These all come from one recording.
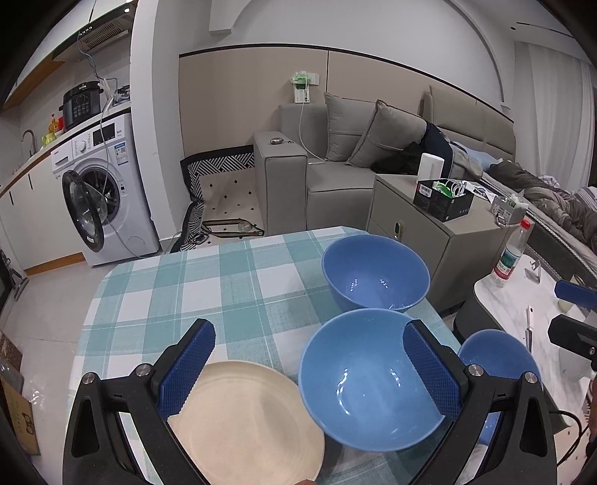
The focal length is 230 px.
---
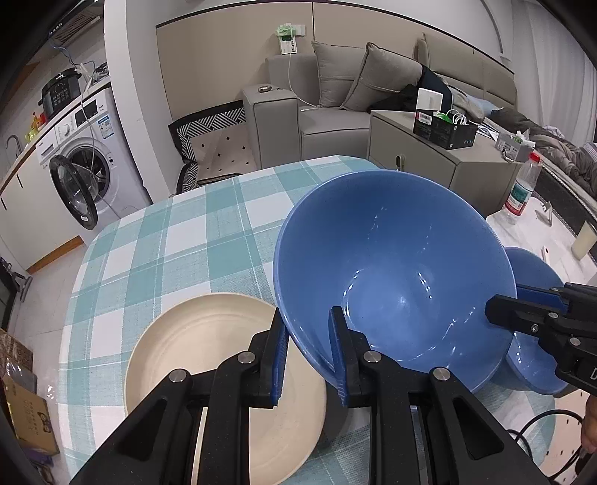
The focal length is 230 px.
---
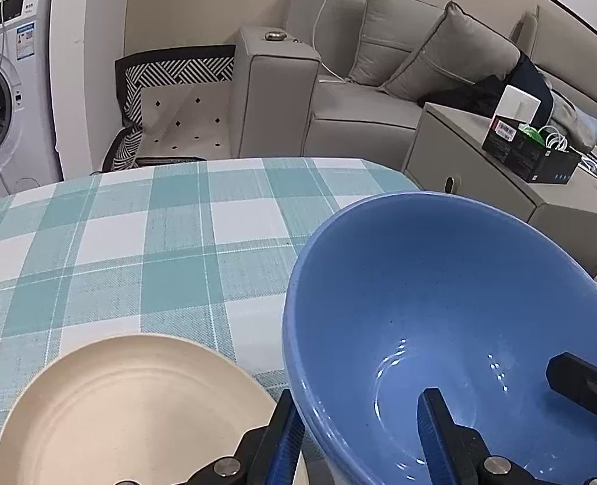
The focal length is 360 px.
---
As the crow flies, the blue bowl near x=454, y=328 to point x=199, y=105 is 169 cm.
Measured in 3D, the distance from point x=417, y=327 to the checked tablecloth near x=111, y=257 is 29 cm.
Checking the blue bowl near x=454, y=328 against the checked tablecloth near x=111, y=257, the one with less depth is the blue bowl.
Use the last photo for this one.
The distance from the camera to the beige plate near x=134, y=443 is 18 cm.
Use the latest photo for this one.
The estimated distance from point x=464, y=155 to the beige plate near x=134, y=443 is 73 cm.
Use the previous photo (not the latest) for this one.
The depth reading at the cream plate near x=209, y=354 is 21 cm.
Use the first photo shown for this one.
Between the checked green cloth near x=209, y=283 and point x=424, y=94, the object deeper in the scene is point x=424, y=94.
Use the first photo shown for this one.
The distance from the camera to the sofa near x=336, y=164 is 135 cm.
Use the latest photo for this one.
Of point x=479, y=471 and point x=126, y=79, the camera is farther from point x=126, y=79.
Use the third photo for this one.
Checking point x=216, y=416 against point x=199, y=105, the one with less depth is point x=216, y=416.
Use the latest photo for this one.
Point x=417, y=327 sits 18 cm from the camera.
